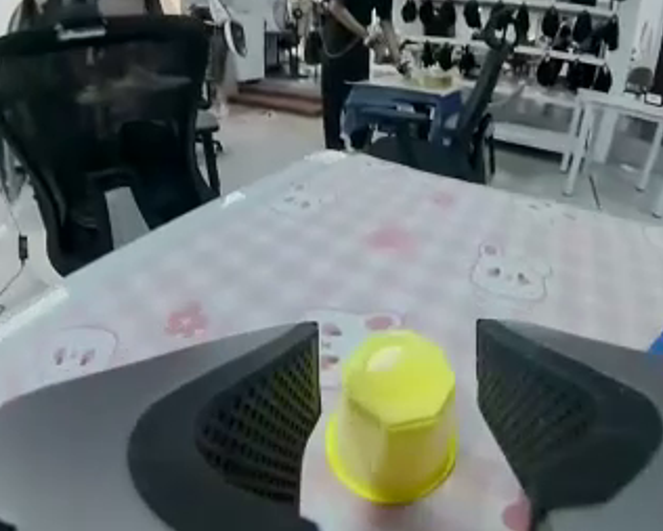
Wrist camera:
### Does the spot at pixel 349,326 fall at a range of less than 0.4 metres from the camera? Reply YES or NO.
YES.

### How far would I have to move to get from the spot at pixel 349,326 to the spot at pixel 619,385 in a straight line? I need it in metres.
Just about 0.209 metres.

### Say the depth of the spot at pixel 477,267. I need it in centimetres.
Around 29.4 centimetres.

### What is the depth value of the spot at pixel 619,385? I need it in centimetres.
Roughly 5.4 centimetres.

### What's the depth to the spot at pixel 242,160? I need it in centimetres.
Its depth is about 257.1 centimetres.

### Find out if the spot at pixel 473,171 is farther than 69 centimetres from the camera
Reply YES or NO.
YES.

